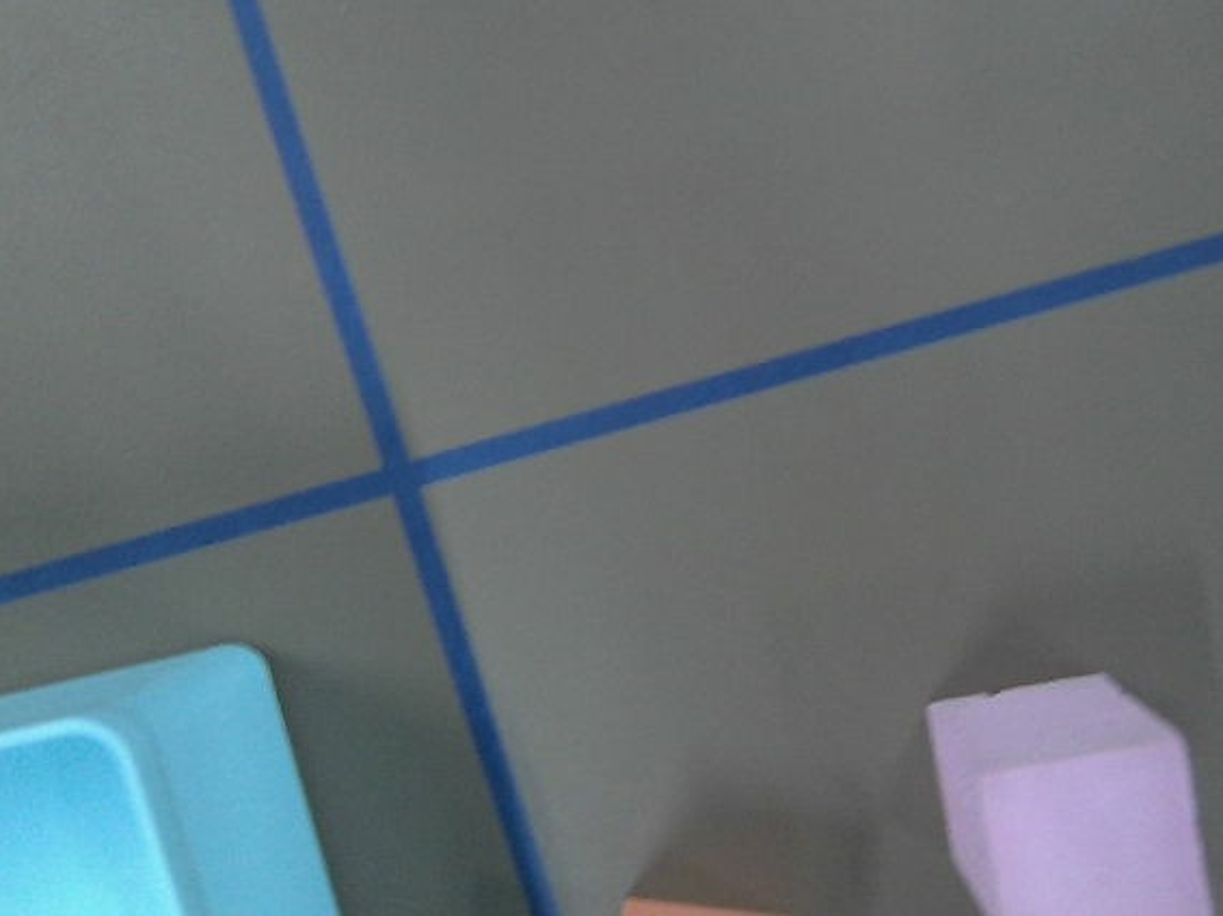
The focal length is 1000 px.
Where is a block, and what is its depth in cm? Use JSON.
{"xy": [1066, 780], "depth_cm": 29.4}
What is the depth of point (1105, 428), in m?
0.352
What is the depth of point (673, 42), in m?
0.344
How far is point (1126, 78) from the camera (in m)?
0.345
